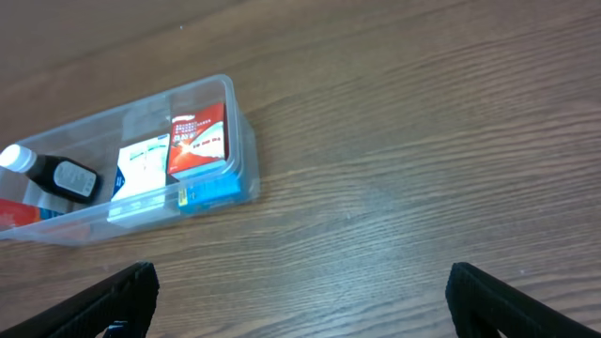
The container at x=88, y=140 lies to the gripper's left.
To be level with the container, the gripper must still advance 315 mm.
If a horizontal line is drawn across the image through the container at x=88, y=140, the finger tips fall below it.
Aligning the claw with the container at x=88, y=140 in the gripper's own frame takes 286 mm left and 65 mm down.
